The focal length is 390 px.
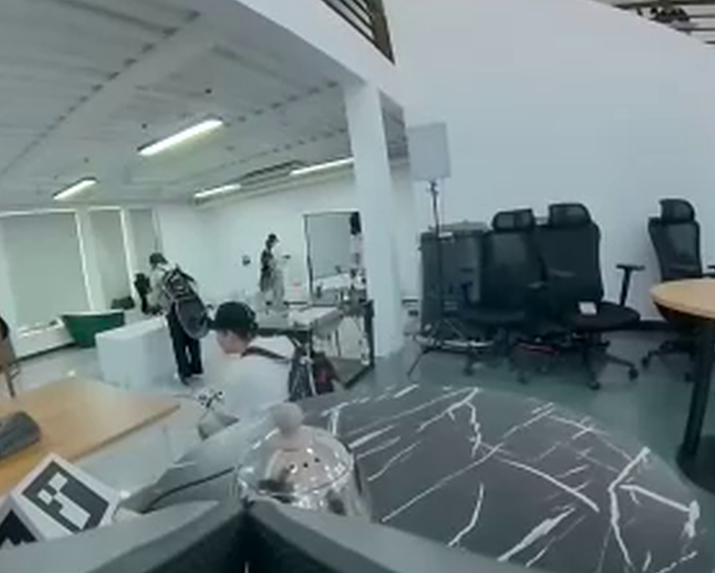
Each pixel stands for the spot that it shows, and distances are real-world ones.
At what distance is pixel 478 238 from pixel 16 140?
4455mm

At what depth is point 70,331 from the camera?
4.647 metres

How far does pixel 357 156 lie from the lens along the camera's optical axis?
336.5 centimetres

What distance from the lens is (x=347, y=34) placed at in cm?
297.6

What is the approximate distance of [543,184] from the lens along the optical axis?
3536 mm

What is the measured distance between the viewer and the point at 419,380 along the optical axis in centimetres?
275.4

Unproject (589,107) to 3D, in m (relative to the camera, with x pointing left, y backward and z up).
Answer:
(-2.107, -3.244, 1.570)

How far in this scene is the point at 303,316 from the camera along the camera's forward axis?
8.759 feet

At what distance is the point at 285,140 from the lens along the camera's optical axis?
4995 mm

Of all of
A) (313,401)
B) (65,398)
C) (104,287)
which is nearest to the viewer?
(313,401)

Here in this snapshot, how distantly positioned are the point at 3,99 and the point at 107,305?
10.728 feet

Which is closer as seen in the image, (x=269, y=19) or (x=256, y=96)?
(x=269, y=19)

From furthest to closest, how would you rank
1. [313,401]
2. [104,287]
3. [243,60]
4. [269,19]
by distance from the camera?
[104,287], [243,60], [269,19], [313,401]

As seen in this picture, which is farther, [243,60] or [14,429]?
[243,60]

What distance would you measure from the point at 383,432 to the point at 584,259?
2615mm

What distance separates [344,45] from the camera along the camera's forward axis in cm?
292.4

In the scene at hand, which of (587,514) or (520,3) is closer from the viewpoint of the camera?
(587,514)

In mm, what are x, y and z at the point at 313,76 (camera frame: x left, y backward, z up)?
(351, -3526, 2023)

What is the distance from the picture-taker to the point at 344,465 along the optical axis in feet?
0.966

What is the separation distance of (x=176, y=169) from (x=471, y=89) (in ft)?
12.296

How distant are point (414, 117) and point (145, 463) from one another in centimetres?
391.9

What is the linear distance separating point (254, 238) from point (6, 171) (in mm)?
3443

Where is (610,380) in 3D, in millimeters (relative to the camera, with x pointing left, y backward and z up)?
(-1667, -2407, -578)
